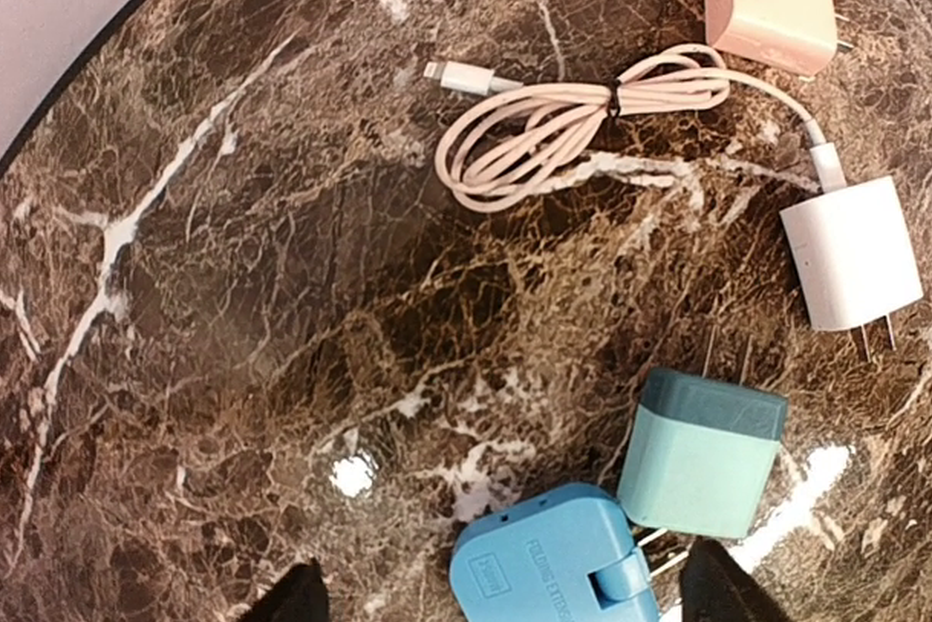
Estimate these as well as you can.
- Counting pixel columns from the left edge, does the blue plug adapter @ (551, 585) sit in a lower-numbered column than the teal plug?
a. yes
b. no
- a
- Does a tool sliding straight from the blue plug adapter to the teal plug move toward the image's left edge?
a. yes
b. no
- b
